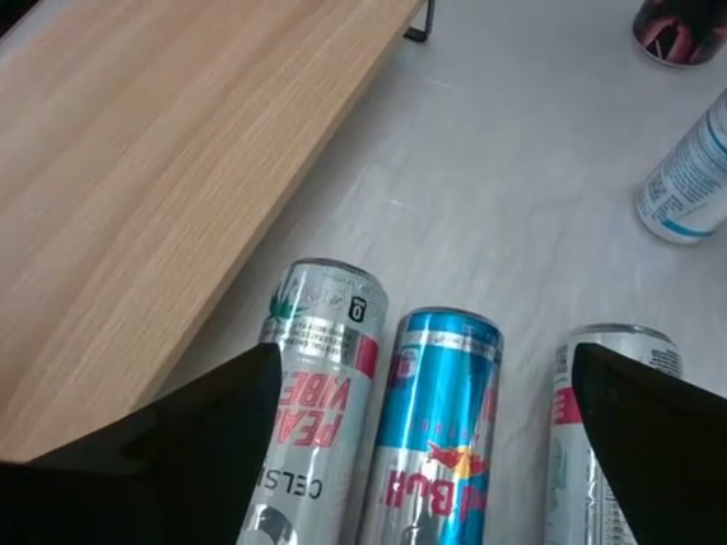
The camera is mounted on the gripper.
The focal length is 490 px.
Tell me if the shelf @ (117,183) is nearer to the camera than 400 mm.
yes
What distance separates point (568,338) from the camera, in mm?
Close to 246 mm.
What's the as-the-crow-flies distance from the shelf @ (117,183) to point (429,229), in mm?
Straight line: 172 mm.
